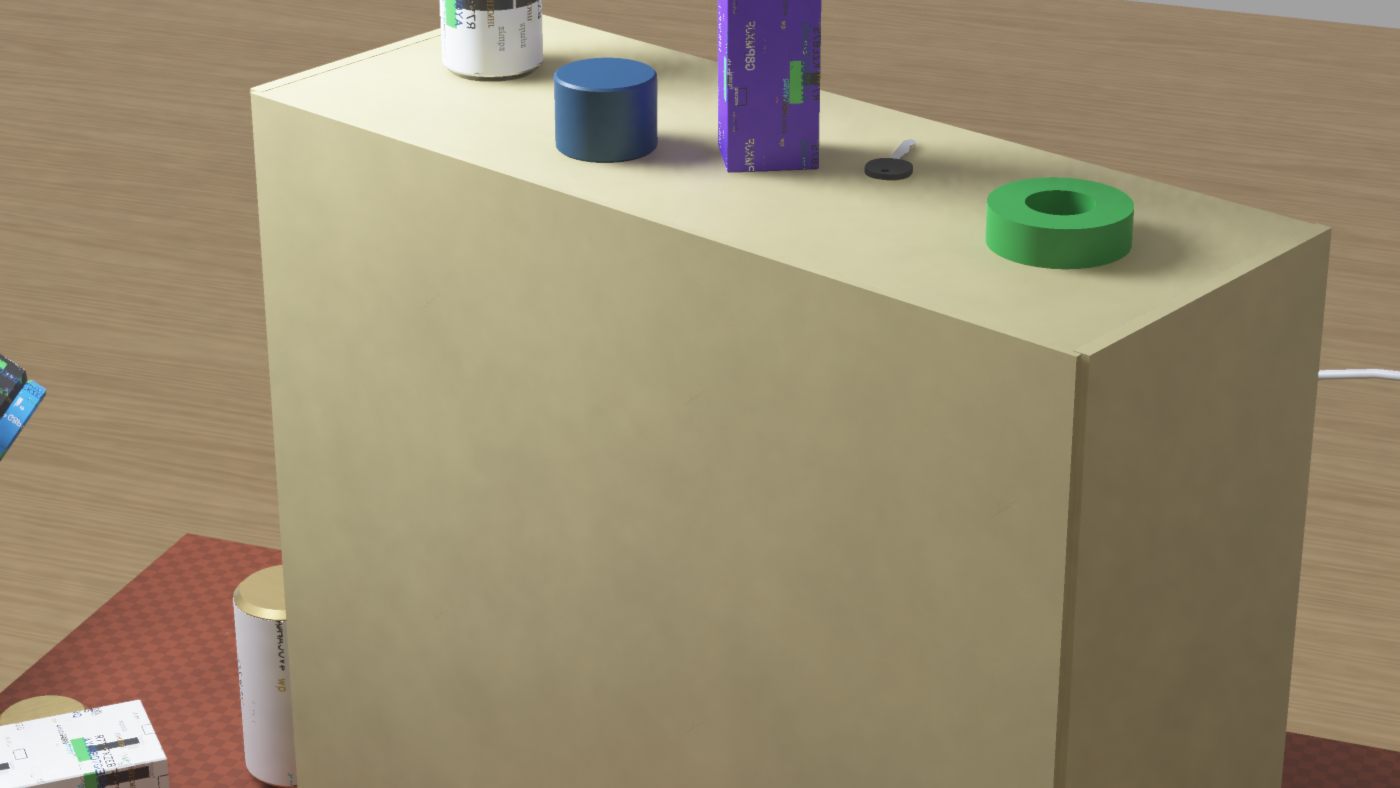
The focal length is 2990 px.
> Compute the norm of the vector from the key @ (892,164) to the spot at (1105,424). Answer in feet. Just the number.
0.8
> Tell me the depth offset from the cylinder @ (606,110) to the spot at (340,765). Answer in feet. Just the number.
0.8
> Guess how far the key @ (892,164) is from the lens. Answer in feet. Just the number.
4.7
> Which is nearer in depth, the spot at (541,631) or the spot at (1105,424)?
spot at (1105,424)
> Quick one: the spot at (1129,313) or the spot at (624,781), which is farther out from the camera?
spot at (624,781)
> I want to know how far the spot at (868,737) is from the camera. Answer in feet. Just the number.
4.6
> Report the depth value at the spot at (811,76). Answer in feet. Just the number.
4.7
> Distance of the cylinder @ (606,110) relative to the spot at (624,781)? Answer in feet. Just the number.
1.1
